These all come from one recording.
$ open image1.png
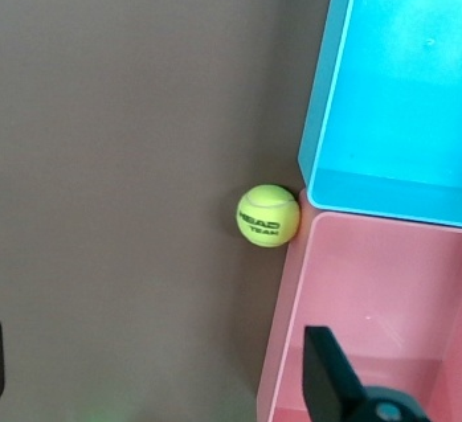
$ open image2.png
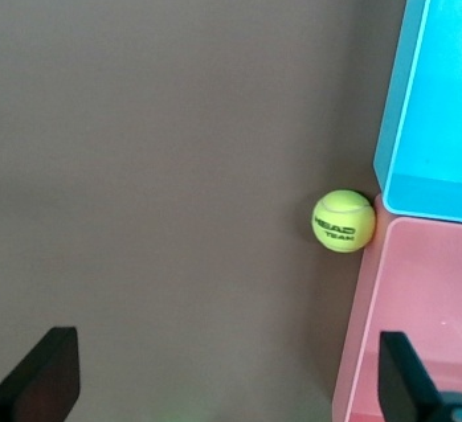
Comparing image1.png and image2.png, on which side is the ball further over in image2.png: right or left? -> right
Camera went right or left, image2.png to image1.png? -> right
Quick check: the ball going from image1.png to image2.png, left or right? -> right
